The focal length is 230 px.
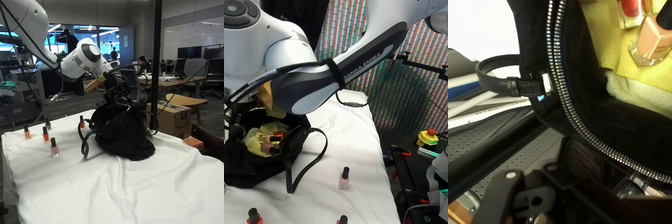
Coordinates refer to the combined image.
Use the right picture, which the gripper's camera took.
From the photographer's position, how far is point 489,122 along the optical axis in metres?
0.986

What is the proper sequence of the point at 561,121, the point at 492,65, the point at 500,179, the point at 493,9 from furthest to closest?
the point at 493,9 → the point at 492,65 → the point at 561,121 → the point at 500,179

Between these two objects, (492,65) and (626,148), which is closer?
(626,148)

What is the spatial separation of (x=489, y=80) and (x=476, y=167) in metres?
0.075

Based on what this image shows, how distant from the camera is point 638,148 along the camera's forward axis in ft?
0.564

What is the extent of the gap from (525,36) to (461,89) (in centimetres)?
111.7

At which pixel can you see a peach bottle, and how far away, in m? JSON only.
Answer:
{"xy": [656, 40], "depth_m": 0.187}

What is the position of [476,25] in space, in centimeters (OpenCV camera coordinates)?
(-14.5, -15.2, 42.7)

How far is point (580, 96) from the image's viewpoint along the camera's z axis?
0.586 feet

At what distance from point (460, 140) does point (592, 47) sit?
34.94 inches

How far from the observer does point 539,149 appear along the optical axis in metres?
1.067

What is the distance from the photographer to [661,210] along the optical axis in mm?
84

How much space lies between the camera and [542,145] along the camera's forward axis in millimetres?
1090

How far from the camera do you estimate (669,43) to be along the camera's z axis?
0.190m

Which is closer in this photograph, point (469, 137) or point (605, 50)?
point (605, 50)

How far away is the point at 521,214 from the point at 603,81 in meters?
0.157

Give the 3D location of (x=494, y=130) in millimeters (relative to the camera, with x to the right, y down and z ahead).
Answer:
(-257, 75, 962)

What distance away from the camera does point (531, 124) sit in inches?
9.93
